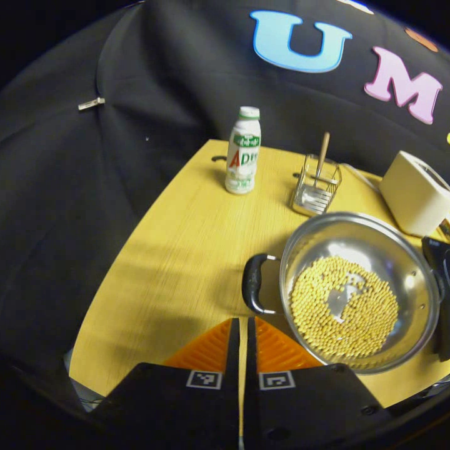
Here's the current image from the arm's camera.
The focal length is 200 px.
how wide the green-labelled bottle is (cm)? Tell me briefly.
The breadth of the green-labelled bottle is about 5.6 centimetres.
whats closer to the camera the wooden-handled utensil or the steel pot
Answer in a sentence.
Looking at the wooden-handled utensil and the steel pot, the camera sits closer to the steel pot.
Is the green-labelled bottle nearer to the camera than the wooden table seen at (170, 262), or the other way round? Answer in a sentence.
Depth-wise, of the wooden table and the green-labelled bottle, the nearer is the wooden table.
